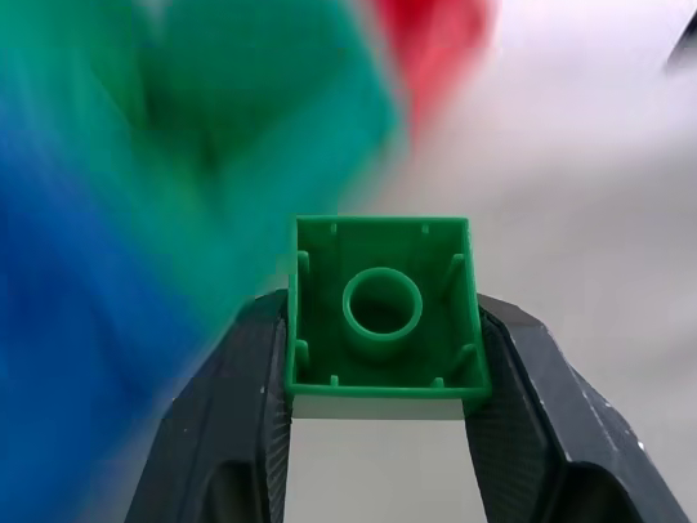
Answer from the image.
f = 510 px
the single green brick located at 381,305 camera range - 4 inches.
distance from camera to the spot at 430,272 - 4 inches.
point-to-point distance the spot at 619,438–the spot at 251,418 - 2 inches.
